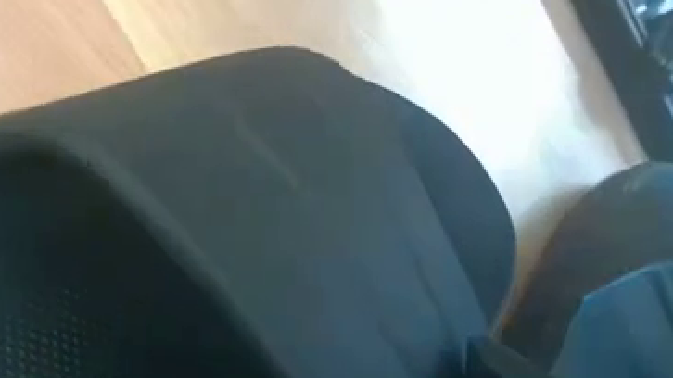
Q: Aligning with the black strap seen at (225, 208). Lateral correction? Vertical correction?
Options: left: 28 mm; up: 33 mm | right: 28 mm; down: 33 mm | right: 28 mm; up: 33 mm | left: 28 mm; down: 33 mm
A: left: 28 mm; up: 33 mm
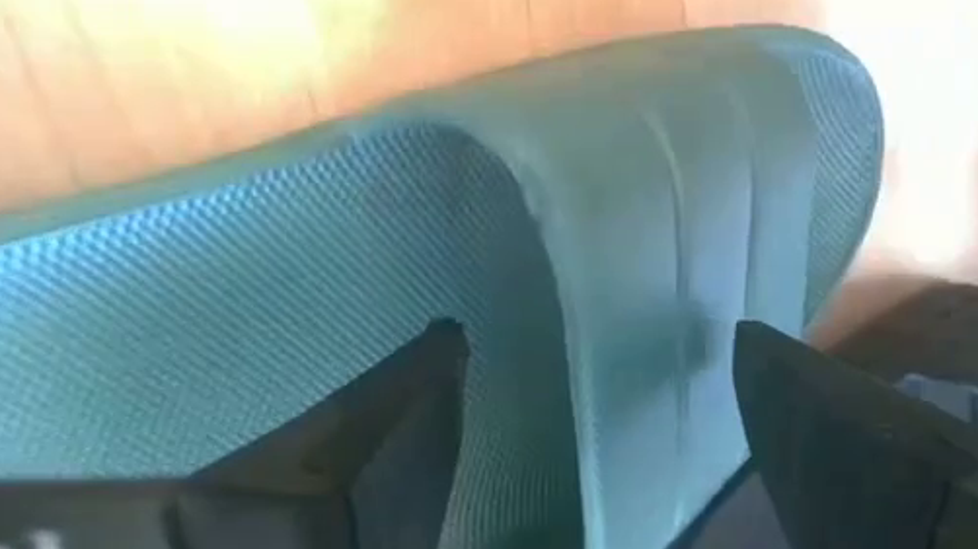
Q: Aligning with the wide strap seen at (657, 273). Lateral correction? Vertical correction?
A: right: 8 mm; up: 16 mm
